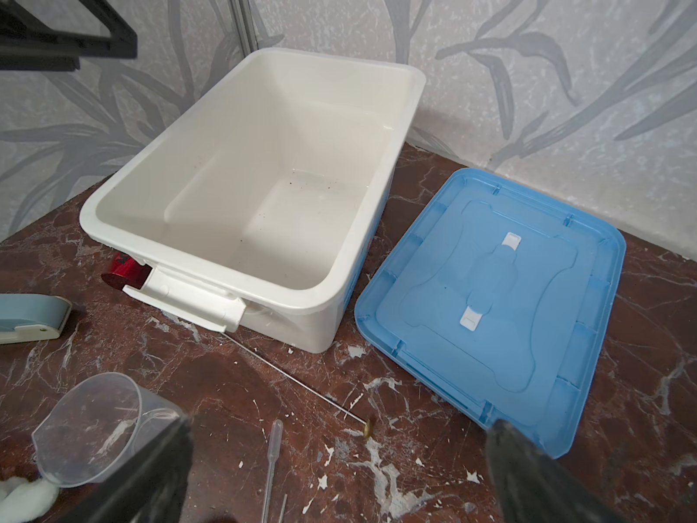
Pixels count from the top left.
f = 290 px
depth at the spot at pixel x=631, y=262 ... 42 centimetres
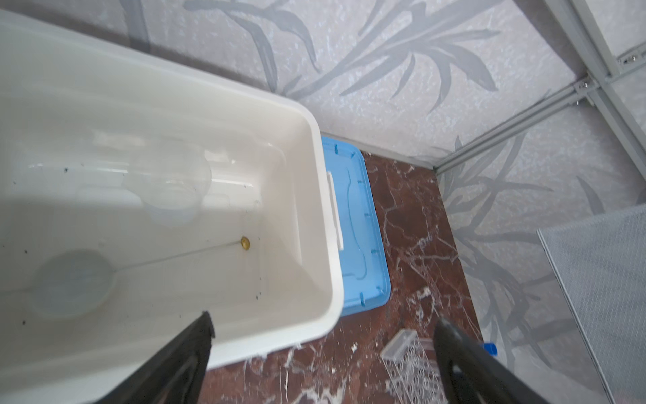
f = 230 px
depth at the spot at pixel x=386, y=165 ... 61 centimetres
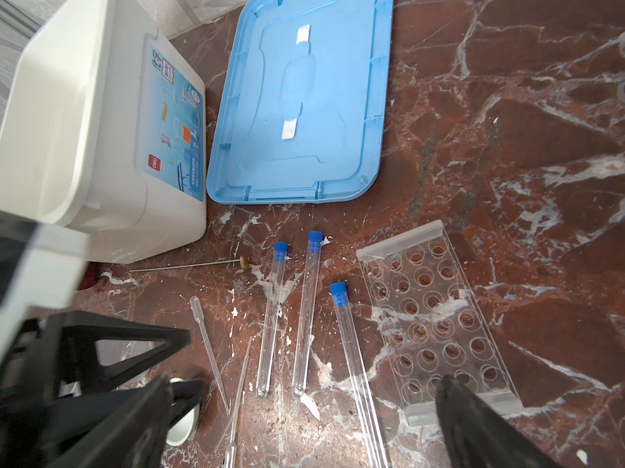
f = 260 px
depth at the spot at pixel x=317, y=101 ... 34 centimetres
